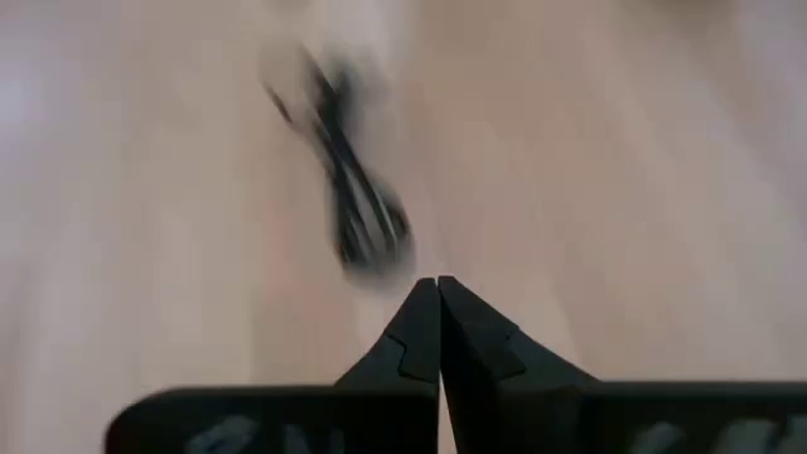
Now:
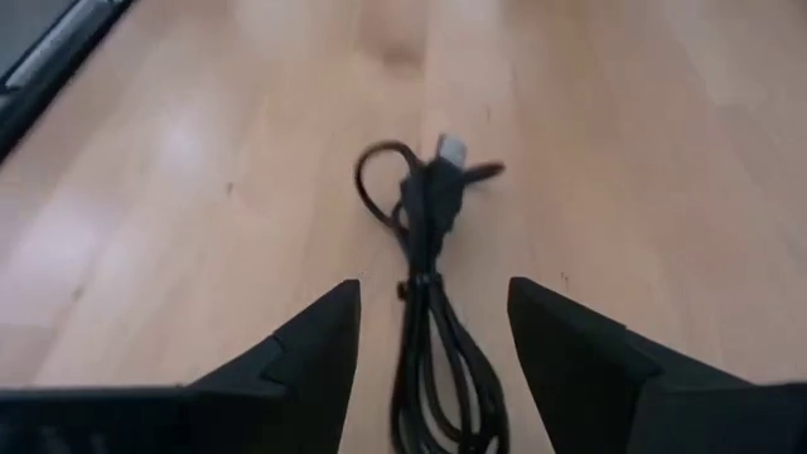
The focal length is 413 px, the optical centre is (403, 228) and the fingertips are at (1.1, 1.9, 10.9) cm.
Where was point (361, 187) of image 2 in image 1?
[272, 93]
